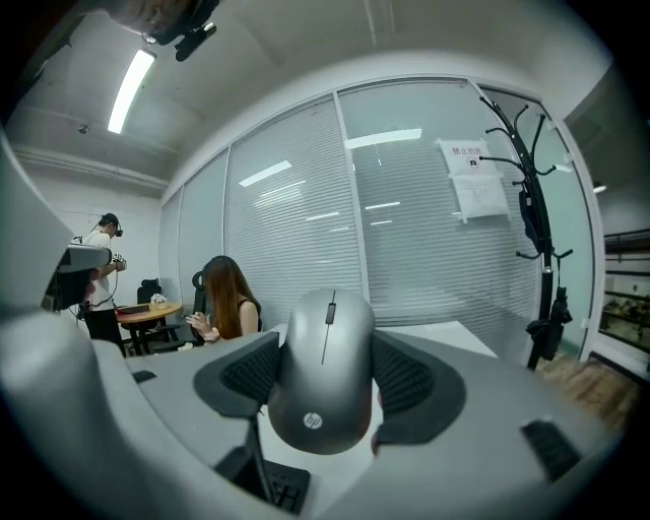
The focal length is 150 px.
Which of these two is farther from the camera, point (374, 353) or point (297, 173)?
point (297, 173)

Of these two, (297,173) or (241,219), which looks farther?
(241,219)

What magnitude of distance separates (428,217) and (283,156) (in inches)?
38.24

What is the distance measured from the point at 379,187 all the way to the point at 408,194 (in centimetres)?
15.4

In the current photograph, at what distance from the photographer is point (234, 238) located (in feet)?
3.534

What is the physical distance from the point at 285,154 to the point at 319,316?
1.147 metres

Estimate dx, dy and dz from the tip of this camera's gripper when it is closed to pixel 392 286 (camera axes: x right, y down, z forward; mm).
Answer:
(338, 91, 607)

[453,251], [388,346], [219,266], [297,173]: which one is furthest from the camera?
[297,173]

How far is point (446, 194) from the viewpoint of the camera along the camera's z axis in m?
0.611

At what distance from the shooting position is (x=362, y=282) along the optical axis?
752 mm

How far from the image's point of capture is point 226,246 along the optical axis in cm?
110.8

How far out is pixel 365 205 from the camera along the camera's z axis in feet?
2.480

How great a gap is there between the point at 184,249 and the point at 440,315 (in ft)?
7.795

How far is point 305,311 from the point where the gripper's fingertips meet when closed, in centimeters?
2.1

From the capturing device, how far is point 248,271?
3.356ft

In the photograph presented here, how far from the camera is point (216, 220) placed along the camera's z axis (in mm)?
1163

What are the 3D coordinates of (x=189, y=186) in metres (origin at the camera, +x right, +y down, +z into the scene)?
(-1.676, -0.881, 1.419)

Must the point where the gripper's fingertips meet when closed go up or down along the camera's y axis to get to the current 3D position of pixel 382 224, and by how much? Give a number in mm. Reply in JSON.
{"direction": "up", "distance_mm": 216}

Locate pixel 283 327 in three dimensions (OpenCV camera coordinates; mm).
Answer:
(-243, 410, 838)

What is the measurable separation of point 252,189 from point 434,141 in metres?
1.210

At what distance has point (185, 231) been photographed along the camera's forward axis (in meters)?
1.405

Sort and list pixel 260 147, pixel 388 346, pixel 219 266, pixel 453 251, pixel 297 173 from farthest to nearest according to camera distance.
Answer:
1. pixel 260 147
2. pixel 297 173
3. pixel 219 266
4. pixel 453 251
5. pixel 388 346

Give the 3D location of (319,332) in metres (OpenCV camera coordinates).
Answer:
(-0.004, 0.045, 0.086)

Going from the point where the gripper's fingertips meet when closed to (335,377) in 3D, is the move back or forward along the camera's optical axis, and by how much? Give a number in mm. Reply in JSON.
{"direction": "back", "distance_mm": 34}

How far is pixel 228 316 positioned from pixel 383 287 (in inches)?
32.45

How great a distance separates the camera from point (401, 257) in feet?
2.293

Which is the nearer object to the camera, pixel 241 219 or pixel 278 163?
pixel 278 163
